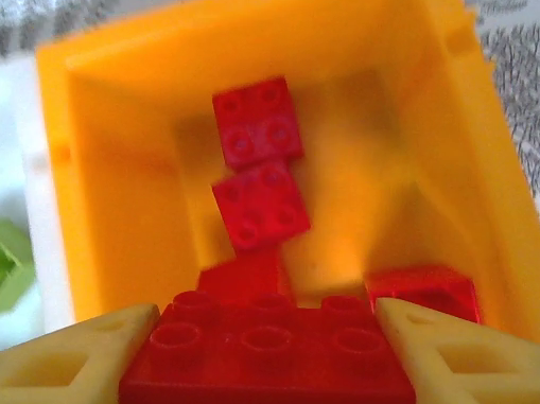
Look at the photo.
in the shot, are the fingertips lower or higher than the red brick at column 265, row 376 higher
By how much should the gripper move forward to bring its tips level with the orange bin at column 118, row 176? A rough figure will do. ~0.05 meters
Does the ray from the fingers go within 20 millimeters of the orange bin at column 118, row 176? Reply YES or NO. NO
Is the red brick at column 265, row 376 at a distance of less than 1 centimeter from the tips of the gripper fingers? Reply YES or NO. NO
